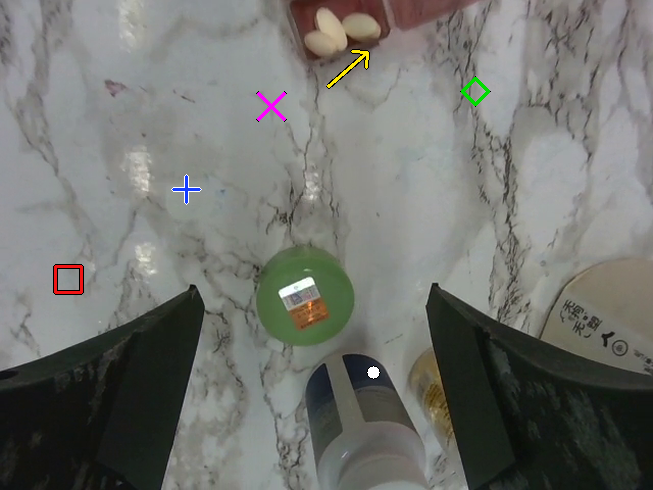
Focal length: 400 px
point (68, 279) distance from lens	8 inches
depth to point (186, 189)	8 inches
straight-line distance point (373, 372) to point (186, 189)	5 inches
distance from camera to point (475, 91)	8 inches
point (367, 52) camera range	7 inches
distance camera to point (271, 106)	7 inches
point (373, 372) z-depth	8 inches
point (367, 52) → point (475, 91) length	2 inches
